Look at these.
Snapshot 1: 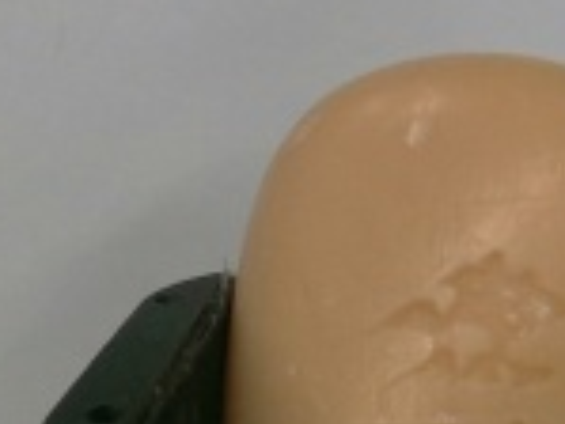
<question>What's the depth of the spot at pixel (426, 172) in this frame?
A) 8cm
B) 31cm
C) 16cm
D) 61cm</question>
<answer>A</answer>
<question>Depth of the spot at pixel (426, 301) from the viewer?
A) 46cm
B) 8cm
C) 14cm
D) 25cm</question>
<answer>B</answer>
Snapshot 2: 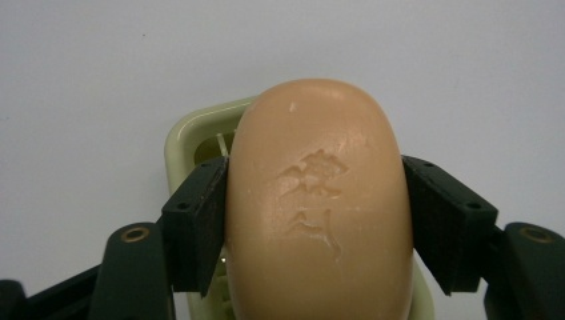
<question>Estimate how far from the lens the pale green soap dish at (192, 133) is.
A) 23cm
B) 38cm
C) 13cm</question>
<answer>C</answer>
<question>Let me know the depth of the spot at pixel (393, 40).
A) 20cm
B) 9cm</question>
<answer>A</answer>
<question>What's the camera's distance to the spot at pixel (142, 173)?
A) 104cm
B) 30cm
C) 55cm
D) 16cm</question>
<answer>D</answer>
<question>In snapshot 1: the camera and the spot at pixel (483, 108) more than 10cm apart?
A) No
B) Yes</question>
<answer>A</answer>
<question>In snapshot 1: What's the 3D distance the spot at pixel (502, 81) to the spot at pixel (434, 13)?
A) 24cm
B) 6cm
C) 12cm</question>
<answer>C</answer>
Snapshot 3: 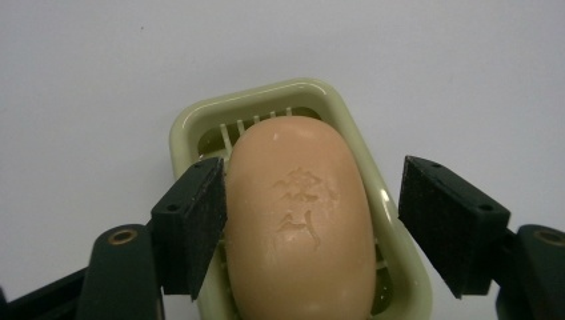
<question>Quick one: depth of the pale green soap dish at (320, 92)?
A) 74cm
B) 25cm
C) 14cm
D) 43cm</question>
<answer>C</answer>
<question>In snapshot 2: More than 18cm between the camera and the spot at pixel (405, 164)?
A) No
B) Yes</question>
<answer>A</answer>
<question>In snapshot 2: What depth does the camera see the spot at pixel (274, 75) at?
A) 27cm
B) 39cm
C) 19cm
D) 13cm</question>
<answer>C</answer>
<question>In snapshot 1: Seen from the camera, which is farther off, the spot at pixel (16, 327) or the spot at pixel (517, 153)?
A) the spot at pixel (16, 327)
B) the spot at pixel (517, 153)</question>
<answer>A</answer>
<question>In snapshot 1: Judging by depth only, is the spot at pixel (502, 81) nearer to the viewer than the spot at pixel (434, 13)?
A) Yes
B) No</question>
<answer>A</answer>
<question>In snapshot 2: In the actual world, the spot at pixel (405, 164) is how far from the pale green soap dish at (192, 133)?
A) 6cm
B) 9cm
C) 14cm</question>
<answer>B</answer>
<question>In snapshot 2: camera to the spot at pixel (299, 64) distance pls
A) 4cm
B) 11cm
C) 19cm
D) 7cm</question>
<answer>C</answer>
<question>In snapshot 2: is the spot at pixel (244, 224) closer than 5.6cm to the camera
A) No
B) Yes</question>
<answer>A</answer>
